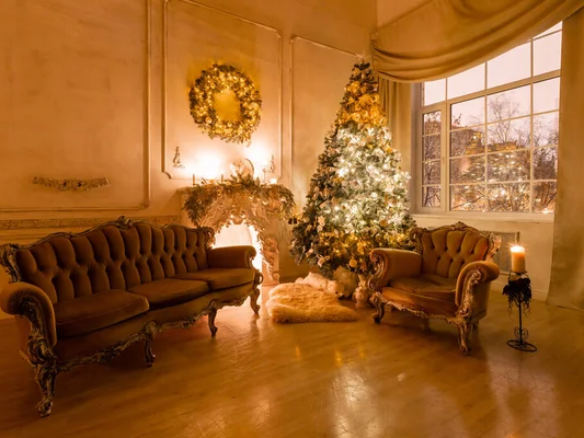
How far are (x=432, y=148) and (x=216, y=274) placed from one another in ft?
14.2

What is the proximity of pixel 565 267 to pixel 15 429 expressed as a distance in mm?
5017

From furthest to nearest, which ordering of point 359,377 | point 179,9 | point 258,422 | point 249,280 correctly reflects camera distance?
point 179,9 > point 249,280 > point 359,377 > point 258,422

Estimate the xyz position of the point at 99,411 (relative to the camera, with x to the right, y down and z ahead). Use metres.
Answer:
(-1.08, 1.07, 2.13)

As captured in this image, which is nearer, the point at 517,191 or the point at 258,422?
the point at 258,422

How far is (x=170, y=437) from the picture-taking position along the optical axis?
1891 millimetres

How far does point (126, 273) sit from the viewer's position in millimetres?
3255

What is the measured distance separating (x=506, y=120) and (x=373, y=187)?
6.97 ft

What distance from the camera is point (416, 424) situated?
2030mm

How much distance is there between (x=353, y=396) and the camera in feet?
7.55

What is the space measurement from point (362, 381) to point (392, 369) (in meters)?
0.31

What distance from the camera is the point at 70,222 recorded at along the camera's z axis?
416cm

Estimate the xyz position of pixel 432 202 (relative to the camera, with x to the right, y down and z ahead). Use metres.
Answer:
(2.24, -0.27, 6.25)

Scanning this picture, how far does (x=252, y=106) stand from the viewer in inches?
213

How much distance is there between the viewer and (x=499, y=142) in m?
5.35

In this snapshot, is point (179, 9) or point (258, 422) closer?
point (258, 422)

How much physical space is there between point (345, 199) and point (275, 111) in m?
1.91

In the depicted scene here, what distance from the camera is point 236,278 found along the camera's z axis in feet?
11.7

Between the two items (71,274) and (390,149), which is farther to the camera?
(390,149)

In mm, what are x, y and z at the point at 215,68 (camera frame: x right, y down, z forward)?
(-1026, -2010, 5136)

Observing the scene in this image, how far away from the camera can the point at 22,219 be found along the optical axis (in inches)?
153

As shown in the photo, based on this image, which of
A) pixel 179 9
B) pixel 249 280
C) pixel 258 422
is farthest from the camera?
pixel 179 9

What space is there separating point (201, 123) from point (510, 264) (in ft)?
14.3
